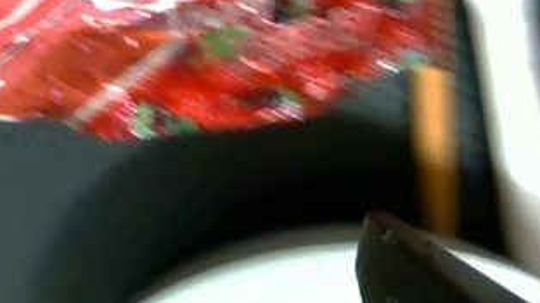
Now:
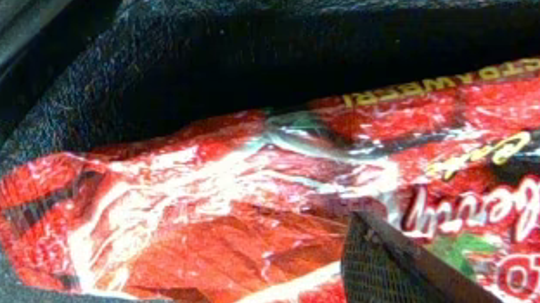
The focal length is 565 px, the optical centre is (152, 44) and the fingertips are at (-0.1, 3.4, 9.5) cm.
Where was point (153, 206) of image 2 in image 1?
[14, 42]
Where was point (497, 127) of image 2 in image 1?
out of view
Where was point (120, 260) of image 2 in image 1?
out of view
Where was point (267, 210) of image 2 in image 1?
[93, 34]
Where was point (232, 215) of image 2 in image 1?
[71, 42]
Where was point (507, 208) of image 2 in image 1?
[250, 5]
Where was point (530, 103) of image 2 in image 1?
out of view
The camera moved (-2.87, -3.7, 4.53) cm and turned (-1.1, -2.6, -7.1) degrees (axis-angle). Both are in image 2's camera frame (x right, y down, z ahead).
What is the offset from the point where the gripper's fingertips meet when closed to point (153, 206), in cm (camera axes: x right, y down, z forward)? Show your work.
In image 1: (14, 42)
Lens distortion: small
With the camera's turn undone = (14, 42) rotated by (1.1, 2.6, 7.1) degrees = (43, 16)
Shift in y = 16 - 206 = -190 px
Pixels from centre = 16 - 44 = -28 px
Depth = (focal length * move down - pixels from centre * move ahead) / shift = (565 * (-3.7) - (-28) * 4.53) / (-190) = (-2090.5 - (-126.84)) / (-190) = -1963.66 / (-190) = 10.3 cm
Right of the camera = (x - centre x) * depth / focal length = (153 - 152) * 10.3 / 565 = 0.0 cm
Down from the camera = (y - centre y) * depth / focal length = (206 - 44) * 10.3 / 565 = 3.0 cm
Offset = (right, down, depth) - fingertips = (0.0, 3.0, 10.3) - (-0.1, 3.4, 9.5) = (0.1, -0.4, 0.8) cm
Would the fingertips close on that exact spot? maybe
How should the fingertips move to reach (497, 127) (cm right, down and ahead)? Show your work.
In image 1: out of view, so can't triangulate
Depth by eye ≈ 9.0 cm
Right of the camera = (x - centre x) * depth / focal length = (497 - 152) * 9.0 / 565 = 5.5 cm
Down from the camera = (y - centre y) * depth / focal length = (127 - 44) * 9.0 / 565 = 1.3 cm
Offset = (right, down, depth) - fingertips = (5.5, 1.3, 9.0) - (-0.1, 3.4, 9.5) = (5.6, -2.1, -0.5) cm
Would the fingertips close on that exact spot? no
